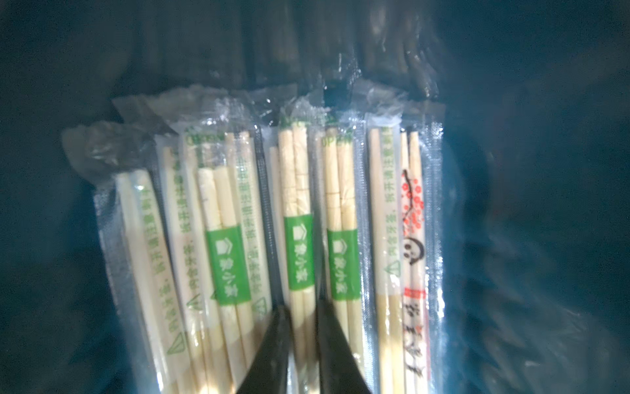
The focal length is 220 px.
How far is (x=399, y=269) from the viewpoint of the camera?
8.4cm

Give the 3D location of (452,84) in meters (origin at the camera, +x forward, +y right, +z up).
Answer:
(0.081, 0.054, 0.037)

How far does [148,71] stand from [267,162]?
0.05 meters

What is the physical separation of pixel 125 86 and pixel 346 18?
79 millimetres

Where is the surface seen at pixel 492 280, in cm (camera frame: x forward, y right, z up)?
(8.3, 7.0, -3.1)

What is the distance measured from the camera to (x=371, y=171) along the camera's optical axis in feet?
0.27

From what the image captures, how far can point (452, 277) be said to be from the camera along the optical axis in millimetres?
87

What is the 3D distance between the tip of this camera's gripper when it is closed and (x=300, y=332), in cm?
1.7

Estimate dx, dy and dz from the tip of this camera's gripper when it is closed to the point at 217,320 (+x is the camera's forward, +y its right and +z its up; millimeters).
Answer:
(-18, -31, 8)

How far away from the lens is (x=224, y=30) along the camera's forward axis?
0.251ft

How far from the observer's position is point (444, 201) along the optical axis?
3.36 inches

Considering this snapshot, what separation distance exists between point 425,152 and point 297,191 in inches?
1.96

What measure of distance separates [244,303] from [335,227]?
0.04 m

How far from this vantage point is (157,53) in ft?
0.25

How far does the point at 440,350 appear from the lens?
0.09 m

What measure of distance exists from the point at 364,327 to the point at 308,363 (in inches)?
0.95

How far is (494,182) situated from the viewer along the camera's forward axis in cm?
8.1

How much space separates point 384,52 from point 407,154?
34 mm

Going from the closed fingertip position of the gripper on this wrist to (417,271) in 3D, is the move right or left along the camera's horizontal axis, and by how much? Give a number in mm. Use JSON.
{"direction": "right", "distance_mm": 43}

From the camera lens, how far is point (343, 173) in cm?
7.8

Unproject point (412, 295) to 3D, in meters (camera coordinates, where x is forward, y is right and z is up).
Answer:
(0.085, 0.041, -0.038)
